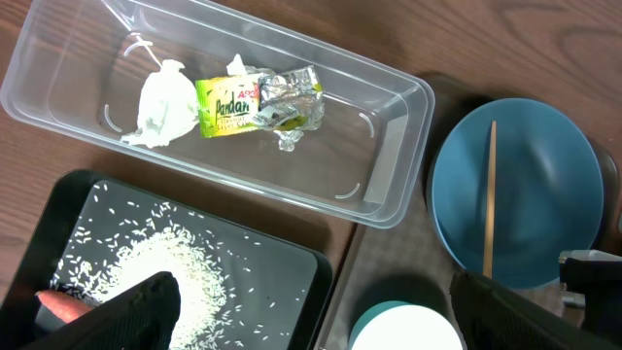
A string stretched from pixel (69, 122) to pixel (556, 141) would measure 505 mm.
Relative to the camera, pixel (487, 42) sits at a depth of 391 mm.
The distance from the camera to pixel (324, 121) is 357 mm.
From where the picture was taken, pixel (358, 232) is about 354 mm away.
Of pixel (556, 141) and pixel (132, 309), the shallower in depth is pixel (132, 309).
